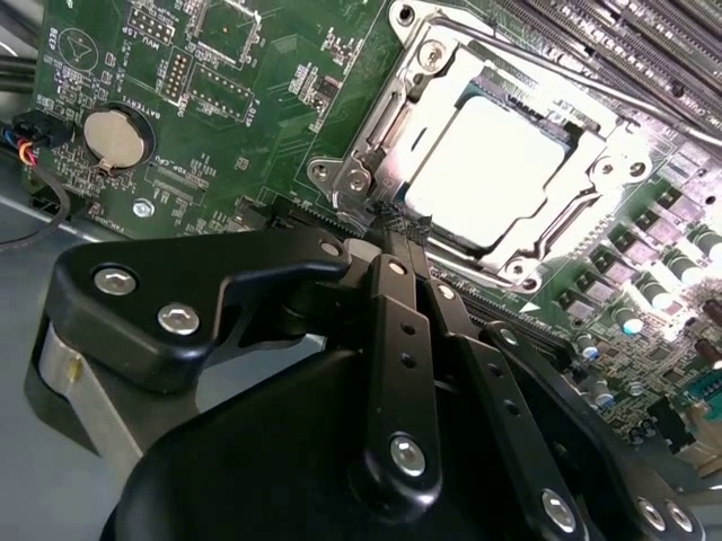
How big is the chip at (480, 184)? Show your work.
Actual size ≈ 4.4 cm
Endpoints: (450, 231), (524, 120)
Size in the image = √((524 − 450)² + (231 − 120)²) = 133 px
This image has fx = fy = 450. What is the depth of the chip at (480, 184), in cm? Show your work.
Distance = focal length × actual size ÷ size in the image = 450 × 4.4 ÷ 133 = 14.9 cm
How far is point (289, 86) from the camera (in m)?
0.143
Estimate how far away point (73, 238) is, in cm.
16.6
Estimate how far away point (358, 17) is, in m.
0.132
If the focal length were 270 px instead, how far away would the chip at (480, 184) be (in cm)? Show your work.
Distance = focal length × actual size ÷ size in the image = 270 × 4.4 ÷ 133 = 8.9 cm
